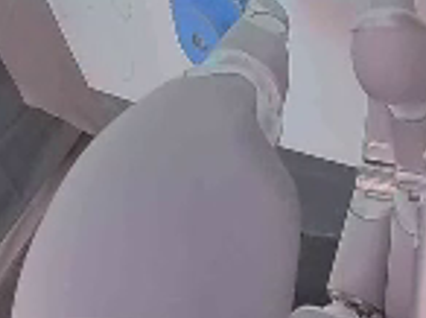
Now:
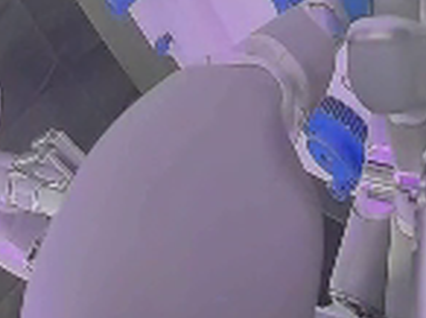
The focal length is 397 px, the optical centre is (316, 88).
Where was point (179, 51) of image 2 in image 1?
out of view
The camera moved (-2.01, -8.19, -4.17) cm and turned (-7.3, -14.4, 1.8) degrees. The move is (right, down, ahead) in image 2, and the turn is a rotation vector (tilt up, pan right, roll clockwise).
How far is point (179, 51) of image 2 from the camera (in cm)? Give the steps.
Match in image 1: out of view, so can't triangulate
Depth ≈ 33.4 cm
